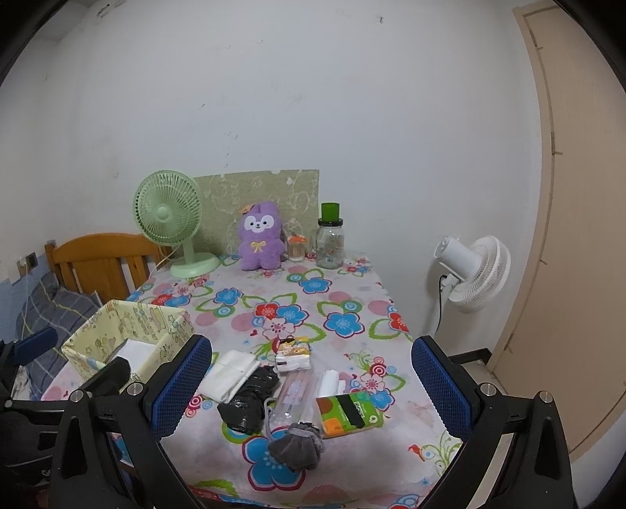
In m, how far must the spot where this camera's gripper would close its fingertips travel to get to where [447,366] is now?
0.073

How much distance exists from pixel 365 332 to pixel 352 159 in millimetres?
547

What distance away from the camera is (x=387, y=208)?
2.570 ft

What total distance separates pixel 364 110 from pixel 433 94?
0.926 feet

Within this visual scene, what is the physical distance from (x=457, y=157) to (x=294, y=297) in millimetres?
760

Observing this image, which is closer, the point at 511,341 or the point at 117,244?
the point at 117,244

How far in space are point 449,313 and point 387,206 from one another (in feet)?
1.971

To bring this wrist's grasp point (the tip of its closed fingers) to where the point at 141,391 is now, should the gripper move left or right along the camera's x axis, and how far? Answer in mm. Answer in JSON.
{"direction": "left", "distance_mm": 61}

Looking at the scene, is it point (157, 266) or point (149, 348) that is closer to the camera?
point (149, 348)

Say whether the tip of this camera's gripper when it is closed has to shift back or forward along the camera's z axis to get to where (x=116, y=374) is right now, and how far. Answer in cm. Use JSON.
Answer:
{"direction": "back", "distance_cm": 3.1}

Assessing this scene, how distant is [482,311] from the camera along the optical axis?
986mm

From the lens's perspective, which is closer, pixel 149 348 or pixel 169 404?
pixel 169 404

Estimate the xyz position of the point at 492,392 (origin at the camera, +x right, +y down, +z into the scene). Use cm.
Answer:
(6.3, 4.3, 5.8)

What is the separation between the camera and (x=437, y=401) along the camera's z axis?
0.249 feet

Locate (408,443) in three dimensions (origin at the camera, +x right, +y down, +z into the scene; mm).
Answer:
(120, 217, 222)

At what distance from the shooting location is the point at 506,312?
100.2 centimetres

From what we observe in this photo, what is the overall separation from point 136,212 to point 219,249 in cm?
34.2

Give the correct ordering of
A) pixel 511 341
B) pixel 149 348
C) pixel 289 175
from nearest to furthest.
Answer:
pixel 149 348 → pixel 289 175 → pixel 511 341

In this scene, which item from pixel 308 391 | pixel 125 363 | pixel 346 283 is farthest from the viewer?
pixel 346 283

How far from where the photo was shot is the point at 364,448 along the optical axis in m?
0.225

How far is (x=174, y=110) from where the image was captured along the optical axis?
0.602 metres

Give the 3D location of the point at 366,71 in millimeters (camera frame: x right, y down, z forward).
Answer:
(179, -644, 581)

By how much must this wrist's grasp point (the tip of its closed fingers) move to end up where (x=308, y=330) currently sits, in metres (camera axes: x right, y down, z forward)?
(-0.006, 0.081, 0.319)

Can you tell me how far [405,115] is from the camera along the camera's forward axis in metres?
0.647

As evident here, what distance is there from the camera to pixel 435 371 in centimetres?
8.2

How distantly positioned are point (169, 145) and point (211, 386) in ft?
2.570

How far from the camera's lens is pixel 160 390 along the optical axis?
65 millimetres
